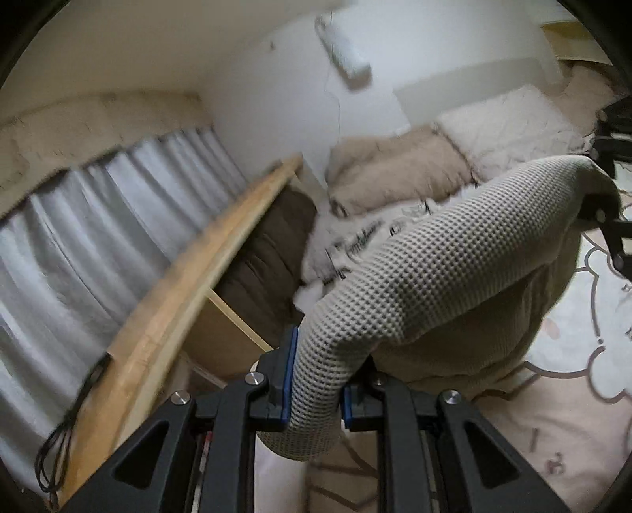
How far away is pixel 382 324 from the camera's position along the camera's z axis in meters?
0.07

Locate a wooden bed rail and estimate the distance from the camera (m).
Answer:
(189, 276), 0.292 m

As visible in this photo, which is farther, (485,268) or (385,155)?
(385,155)

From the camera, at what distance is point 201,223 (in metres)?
0.79

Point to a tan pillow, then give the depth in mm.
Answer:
(399, 169), 685 mm

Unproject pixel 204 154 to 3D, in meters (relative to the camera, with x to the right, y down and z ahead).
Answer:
(-0.484, -0.513, 0.909)

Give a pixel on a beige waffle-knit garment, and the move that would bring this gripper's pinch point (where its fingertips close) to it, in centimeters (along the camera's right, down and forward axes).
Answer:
(442,268), offset (3.8, -3.5, -6.5)

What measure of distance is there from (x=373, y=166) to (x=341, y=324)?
2.546 feet

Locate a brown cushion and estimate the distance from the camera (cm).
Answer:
[268,252], 53.4 cm

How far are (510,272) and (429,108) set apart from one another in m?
1.29

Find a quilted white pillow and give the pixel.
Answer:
(509, 122)

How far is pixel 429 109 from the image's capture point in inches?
36.16

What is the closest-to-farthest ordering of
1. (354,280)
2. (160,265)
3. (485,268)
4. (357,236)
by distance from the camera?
1. (485,268)
2. (354,280)
3. (357,236)
4. (160,265)

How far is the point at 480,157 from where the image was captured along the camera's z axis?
0.61m

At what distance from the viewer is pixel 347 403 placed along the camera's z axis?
7.0 cm

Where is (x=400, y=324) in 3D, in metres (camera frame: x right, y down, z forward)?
(0.027, 0.017, 0.072)

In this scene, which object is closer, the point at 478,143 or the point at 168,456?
the point at 168,456

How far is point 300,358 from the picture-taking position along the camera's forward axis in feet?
0.27

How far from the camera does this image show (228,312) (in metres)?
0.33

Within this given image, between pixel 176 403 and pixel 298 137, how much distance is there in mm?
1251

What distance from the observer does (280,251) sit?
577mm

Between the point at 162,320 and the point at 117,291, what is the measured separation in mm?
356
